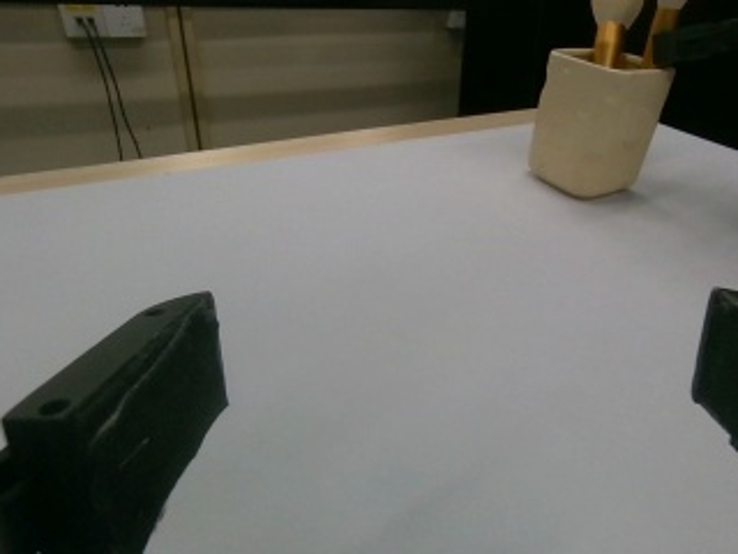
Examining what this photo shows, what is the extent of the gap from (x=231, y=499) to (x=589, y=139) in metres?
0.36

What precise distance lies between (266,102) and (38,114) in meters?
0.59

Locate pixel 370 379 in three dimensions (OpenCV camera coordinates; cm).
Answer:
(0.1, 5.0, 24.3)

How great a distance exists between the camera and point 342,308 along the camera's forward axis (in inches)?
11.31

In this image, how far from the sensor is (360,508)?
7.38 inches

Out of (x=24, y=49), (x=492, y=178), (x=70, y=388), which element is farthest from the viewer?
(x=24, y=49)

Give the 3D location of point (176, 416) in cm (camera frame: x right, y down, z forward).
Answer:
(-2.9, 2.1, 7.8)

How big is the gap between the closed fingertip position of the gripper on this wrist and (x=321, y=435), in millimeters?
125

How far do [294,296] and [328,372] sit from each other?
0.07 meters

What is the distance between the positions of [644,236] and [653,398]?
0.18 meters

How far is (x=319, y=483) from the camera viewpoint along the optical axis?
19.6 centimetres

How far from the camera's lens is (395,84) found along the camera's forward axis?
5.775 ft

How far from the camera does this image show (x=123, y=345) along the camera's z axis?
0.07m

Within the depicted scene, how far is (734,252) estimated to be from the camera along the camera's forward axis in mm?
359

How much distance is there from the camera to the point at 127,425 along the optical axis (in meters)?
0.07

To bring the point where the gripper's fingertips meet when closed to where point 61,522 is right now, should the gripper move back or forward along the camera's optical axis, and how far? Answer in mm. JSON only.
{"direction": "back", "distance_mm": 51}

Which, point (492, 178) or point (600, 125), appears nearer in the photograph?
point (600, 125)

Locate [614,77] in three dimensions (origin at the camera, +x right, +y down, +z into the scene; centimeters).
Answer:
(18.5, -15.0, 36.2)

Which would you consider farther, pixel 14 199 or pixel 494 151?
pixel 494 151

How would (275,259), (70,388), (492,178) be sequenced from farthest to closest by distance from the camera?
(492,178)
(275,259)
(70,388)

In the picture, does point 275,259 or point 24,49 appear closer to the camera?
point 275,259

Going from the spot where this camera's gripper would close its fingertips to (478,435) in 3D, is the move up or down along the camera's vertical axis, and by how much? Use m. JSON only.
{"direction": "down", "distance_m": 0.062}

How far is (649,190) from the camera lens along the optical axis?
451 mm

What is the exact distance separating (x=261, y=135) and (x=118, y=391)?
1645 millimetres

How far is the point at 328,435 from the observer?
0.21 metres

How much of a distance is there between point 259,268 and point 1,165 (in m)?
1.29

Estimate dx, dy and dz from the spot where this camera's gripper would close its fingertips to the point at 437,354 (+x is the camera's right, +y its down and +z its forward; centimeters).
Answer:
(1.7, 3.2, 14.6)
